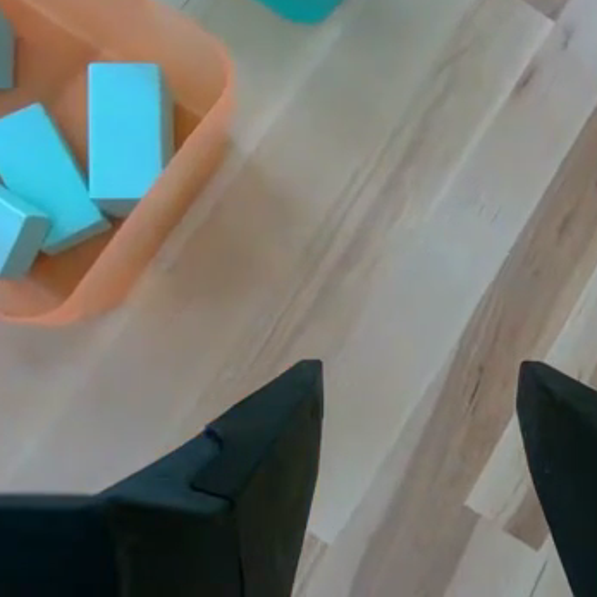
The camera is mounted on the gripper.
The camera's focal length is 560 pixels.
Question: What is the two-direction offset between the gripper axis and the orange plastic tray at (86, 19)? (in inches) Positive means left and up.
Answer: [5.8, 3.4]

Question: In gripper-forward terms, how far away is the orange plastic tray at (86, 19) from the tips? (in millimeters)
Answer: 187

